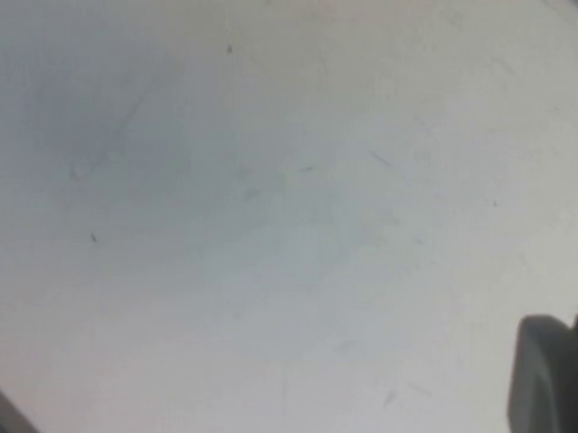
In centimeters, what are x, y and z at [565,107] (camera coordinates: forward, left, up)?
(26.2, -10.0, 3.9)

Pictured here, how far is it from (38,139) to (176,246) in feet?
0.23

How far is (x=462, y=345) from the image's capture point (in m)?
0.27

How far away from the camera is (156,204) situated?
0.28m

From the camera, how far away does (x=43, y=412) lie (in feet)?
0.92

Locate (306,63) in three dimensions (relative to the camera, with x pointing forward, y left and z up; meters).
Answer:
(0.272, -0.007, 0.058)

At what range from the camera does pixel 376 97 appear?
269mm

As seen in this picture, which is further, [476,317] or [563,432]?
[476,317]

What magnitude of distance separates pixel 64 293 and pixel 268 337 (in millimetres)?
82

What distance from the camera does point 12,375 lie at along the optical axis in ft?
0.92

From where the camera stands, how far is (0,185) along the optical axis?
282 millimetres

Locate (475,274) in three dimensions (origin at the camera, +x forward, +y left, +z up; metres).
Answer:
(0.264, -0.069, -0.022)

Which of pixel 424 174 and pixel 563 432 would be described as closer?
pixel 563 432

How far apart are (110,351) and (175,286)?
0.118 ft

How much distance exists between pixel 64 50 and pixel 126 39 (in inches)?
0.97

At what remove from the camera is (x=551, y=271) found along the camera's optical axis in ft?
0.86

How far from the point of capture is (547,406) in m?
0.10

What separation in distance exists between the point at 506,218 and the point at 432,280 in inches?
1.38

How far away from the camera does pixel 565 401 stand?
8.7 cm

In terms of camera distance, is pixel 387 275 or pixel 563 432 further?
pixel 387 275

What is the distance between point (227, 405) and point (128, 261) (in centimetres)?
6.7
